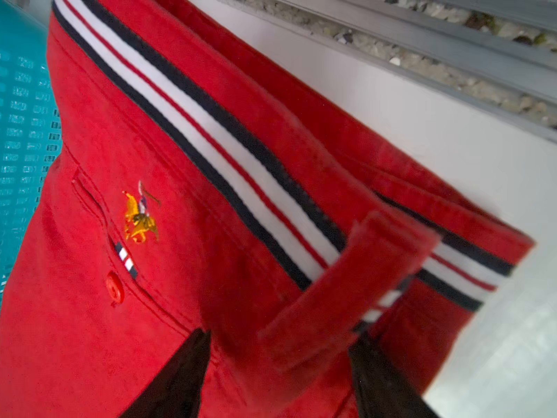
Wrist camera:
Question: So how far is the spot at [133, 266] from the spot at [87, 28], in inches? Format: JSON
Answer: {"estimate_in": 4.4}

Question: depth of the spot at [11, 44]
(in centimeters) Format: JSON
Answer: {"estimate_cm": 16.6}

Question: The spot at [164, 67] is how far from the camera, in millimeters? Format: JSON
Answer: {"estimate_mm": 98}

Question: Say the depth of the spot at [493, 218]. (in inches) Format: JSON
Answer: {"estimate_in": 3.5}

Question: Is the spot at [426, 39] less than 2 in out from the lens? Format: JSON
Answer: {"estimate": false}

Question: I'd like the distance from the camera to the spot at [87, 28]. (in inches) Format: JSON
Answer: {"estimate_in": 4.3}

